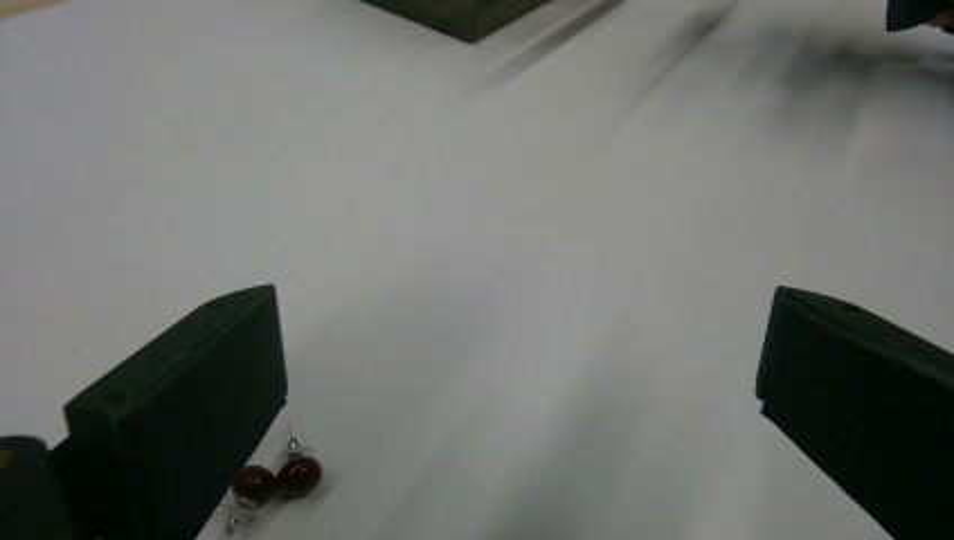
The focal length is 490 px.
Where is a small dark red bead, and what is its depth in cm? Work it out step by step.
Pixel: (300, 475)
Edge pixels: (279, 495), (314, 460)
Span in pixels = sqrt((314 - 279)^2 + (495 - 460)^2) = 49 px
Real span: about 1.3 cm
Depth = focal length * real span / span in pixels = 490 * 1.3 / 49 = 13.0 cm
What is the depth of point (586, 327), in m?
0.18
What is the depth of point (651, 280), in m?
0.20
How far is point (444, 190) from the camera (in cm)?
22.3
